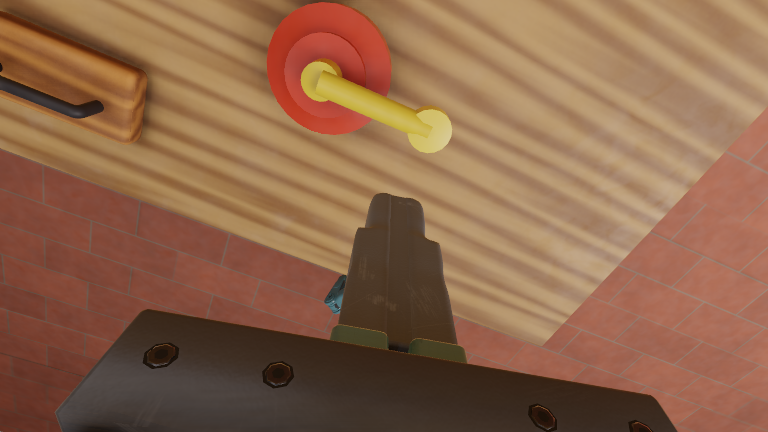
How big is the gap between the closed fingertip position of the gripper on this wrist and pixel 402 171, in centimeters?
27.1

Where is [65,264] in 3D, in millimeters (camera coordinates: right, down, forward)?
(-1333, 203, 1556)

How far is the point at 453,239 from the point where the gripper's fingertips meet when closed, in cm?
31.8

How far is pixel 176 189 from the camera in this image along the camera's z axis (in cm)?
44.1

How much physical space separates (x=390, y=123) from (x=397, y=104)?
0.051 ft

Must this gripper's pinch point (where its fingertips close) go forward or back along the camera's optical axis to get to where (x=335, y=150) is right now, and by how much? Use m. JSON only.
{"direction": "forward", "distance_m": 0.256}

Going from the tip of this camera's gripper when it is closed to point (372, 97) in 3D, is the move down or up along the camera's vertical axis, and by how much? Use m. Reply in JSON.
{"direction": "up", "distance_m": 0.096}

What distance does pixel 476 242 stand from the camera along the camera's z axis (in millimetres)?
461

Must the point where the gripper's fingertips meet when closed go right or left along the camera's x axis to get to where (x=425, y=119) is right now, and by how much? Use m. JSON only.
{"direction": "right", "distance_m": 0.030}

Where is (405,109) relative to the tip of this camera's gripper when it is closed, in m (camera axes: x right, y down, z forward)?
(0.014, -0.088, 0.140)

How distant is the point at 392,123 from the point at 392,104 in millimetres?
15

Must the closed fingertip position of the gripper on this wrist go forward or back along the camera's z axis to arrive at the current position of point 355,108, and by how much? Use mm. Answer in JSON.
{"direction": "forward", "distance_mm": 139}

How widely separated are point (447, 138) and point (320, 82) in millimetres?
109

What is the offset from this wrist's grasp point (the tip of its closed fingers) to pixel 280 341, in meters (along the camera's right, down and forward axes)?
(-0.021, 0.018, -0.090)

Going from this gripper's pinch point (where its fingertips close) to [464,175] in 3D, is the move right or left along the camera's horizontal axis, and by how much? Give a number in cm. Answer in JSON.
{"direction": "right", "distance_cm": 8.8}

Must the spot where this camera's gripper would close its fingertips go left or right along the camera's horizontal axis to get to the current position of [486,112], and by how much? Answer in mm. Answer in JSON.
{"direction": "right", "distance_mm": 103}

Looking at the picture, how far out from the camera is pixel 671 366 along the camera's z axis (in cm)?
171.5

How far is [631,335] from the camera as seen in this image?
1.630 m

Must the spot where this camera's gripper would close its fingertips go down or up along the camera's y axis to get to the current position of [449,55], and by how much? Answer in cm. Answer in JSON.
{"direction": "up", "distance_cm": 15.9}

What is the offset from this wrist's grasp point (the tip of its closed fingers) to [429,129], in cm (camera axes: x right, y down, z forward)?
(3.3, -7.3, 14.3)
